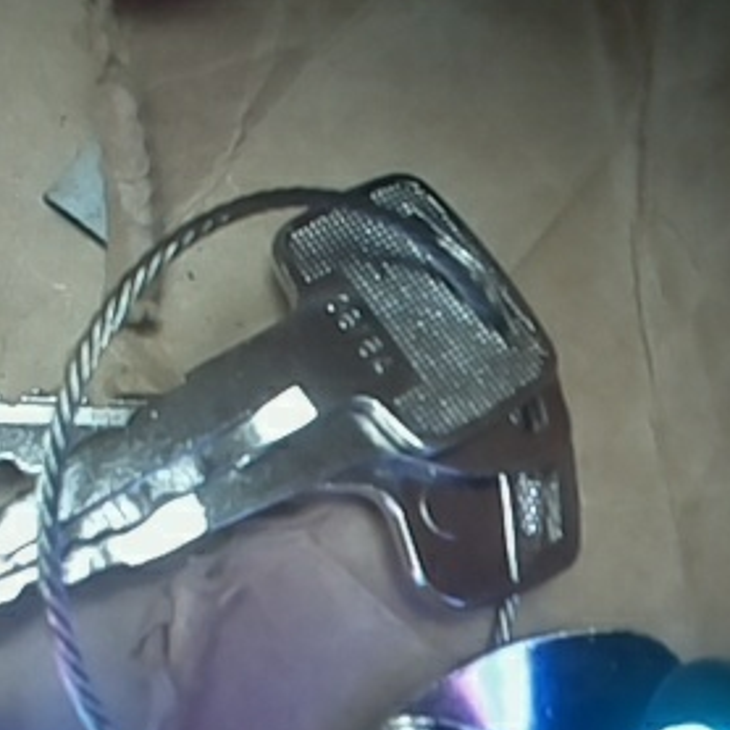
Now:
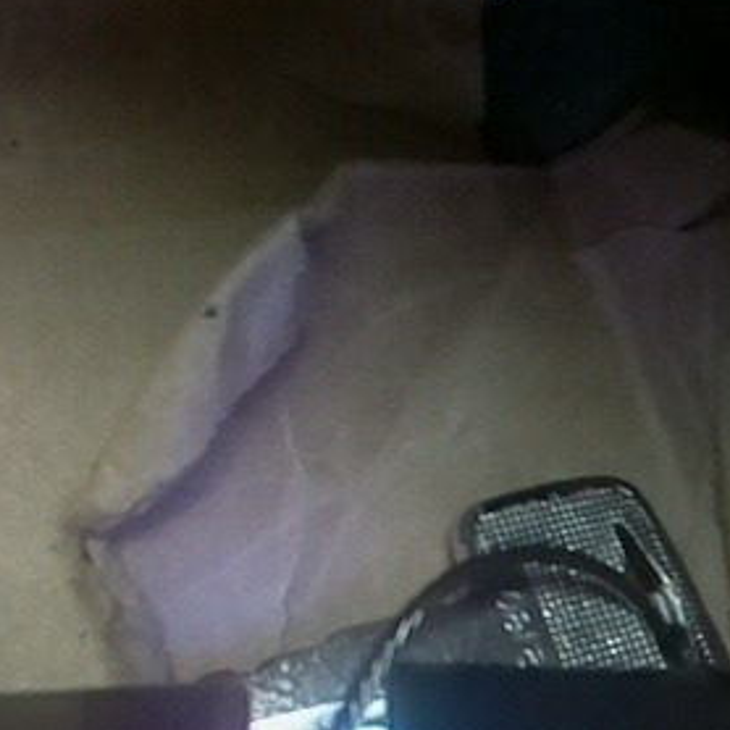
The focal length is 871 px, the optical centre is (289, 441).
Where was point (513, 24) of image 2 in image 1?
out of view
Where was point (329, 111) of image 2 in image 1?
out of view
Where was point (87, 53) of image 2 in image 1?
out of view
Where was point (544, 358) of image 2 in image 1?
out of view
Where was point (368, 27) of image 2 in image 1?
out of view
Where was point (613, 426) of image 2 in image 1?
[561, 47]
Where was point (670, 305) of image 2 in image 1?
out of view
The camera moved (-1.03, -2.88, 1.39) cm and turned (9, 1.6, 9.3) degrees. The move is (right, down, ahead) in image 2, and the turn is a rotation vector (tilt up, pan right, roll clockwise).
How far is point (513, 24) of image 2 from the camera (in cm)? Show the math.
Match in image 1: out of view, so can't triangulate
Depth ≈ 8.1 cm
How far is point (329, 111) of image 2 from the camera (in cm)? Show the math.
Match in image 1: out of view, so can't triangulate
Depth ≈ 8.3 cm
